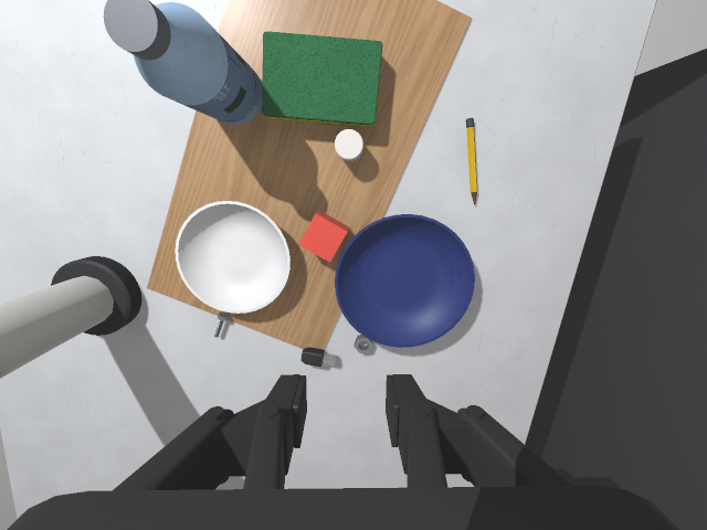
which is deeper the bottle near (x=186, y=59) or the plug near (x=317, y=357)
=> It would be the plug.
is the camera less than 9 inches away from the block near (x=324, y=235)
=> no
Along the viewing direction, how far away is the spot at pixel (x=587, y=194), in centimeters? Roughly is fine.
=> It's roughly 34 centimeters from the lens.
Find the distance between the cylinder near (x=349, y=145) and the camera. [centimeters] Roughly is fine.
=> Somewhere near 31 centimeters.
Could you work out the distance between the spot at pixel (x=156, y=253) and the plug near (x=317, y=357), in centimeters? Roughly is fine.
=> That's roughly 22 centimeters.
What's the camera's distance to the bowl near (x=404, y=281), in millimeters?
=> I'd say 366 millimeters.
